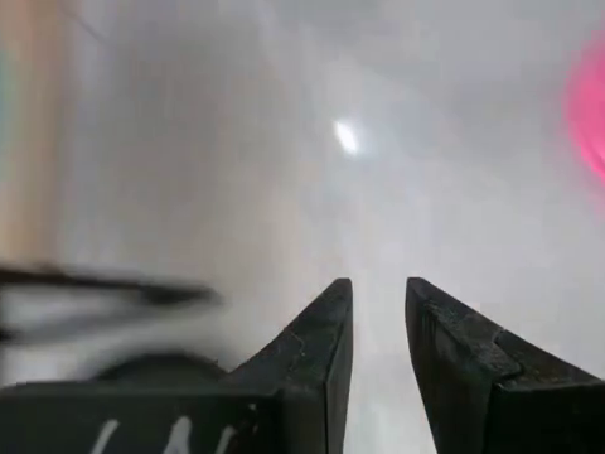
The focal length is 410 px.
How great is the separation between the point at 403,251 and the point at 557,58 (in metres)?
0.169

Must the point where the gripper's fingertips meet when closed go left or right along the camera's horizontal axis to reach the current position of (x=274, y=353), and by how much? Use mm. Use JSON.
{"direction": "left", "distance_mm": 25}

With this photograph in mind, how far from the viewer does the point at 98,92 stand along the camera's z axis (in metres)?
0.390

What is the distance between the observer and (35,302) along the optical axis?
34.7cm

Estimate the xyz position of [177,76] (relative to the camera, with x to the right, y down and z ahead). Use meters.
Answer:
(-0.107, -0.131, 0.366)

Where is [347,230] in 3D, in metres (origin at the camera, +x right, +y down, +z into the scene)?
(0.031, 0.002, 0.278)

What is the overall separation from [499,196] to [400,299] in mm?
92

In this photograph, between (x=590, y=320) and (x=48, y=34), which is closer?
(x=590, y=320)

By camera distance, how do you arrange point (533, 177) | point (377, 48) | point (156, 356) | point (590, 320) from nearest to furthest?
point (590, 320) → point (533, 177) → point (156, 356) → point (377, 48)

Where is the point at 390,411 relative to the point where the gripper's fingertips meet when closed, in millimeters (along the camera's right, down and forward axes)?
(32, 91, 131)

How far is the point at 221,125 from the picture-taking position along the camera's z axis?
0.336 metres

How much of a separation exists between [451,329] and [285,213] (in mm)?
230

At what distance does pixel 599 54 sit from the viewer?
0.251 m

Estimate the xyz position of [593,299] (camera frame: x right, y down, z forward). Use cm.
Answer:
(16.7, 4.2, 21.8)

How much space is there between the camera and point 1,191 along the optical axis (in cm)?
39.0

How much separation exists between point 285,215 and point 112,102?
0.205 metres

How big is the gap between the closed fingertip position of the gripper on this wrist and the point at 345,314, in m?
0.026

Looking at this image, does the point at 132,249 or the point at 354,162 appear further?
the point at 132,249

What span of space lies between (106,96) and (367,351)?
320 millimetres

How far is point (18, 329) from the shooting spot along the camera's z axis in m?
0.343

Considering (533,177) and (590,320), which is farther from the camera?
(533,177)

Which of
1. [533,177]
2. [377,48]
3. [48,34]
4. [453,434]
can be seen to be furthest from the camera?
[48,34]

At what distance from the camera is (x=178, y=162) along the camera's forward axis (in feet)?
1.115

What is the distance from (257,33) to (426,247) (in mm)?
231

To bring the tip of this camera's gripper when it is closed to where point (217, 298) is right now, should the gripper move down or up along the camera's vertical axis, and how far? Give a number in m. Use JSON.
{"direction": "down", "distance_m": 0.030}

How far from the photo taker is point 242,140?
1.068ft

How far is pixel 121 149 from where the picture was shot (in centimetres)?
36.3
